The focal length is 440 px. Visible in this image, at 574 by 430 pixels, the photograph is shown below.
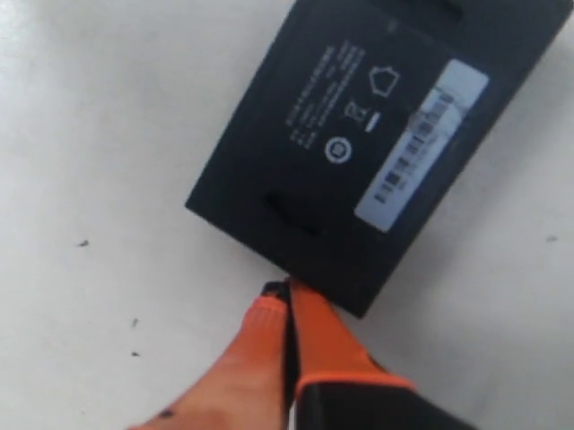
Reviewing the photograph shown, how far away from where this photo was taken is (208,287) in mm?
134

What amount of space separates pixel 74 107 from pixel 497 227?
0.417 feet

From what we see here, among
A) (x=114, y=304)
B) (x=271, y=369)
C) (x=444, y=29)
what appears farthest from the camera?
(x=114, y=304)

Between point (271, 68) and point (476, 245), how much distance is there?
71 mm

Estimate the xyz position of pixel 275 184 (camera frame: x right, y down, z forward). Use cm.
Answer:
(-0.2, -0.2, 10.7)

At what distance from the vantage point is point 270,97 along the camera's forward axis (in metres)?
0.105

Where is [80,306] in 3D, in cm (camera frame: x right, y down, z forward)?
(-6.6, 3.6, 14.3)

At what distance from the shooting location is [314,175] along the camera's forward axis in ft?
0.344

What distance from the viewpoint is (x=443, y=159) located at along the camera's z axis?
0.099 metres

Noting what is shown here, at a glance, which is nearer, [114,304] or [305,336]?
[305,336]

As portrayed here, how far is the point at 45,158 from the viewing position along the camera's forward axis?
0.140 m

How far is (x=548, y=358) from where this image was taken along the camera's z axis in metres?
0.119

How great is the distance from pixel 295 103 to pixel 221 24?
40mm

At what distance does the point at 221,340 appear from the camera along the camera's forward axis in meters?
0.135

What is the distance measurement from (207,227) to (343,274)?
0.046m

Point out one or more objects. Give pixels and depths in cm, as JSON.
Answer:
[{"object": "white barcode label", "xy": [422, 161], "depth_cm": 10.0}, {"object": "box", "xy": [358, 152], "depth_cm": 10.2}]

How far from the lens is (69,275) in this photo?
14.3 cm

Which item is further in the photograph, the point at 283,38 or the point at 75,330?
the point at 75,330
